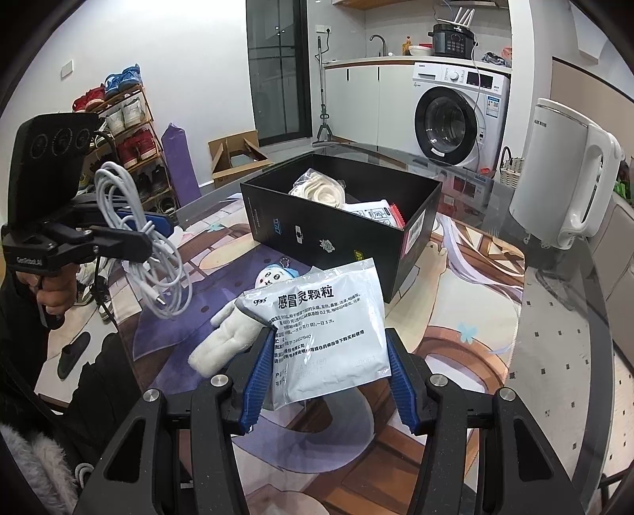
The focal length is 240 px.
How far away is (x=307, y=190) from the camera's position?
252 mm

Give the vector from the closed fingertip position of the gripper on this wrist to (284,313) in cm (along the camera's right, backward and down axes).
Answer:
(-2.4, 0.8, -1.7)

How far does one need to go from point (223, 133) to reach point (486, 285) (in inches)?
63.92

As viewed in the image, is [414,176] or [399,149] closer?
[414,176]

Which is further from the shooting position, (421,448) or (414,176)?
(414,176)

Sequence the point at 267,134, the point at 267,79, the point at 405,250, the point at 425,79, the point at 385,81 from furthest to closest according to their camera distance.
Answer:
1. the point at 267,134
2. the point at 267,79
3. the point at 385,81
4. the point at 425,79
5. the point at 405,250

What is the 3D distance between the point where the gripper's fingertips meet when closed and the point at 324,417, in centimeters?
5.5

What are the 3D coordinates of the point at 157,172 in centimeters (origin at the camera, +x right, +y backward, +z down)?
(-98.7, -105.4, -58.8)

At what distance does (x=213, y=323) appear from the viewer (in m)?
0.185

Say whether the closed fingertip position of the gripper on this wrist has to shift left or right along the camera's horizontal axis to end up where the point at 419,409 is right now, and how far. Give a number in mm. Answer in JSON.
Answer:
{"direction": "right", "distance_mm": 29}

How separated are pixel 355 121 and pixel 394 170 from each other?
2017 mm

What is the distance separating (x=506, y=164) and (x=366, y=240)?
1095 millimetres

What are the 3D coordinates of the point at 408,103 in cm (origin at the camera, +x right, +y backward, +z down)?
(53.7, -128.0, -115.8)

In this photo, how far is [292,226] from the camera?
0.219m

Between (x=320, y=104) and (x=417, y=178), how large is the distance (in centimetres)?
236.1

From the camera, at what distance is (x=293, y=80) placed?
1757 mm

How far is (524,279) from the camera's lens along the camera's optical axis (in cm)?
21.4

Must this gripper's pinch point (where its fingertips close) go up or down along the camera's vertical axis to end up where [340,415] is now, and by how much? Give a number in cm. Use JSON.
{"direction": "down", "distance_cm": 5.3}

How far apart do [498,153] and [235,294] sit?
138.1cm

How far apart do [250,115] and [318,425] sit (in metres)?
1.679

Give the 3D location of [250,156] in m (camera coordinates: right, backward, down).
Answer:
(-0.459, -1.248, -0.692)

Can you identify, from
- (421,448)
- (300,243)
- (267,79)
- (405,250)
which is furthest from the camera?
(267,79)

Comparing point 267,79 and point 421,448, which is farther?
point 267,79

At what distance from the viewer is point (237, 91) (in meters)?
1.124

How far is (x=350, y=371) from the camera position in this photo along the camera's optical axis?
102 millimetres

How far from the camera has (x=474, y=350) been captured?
16.2 cm

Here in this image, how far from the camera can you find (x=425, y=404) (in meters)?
0.069
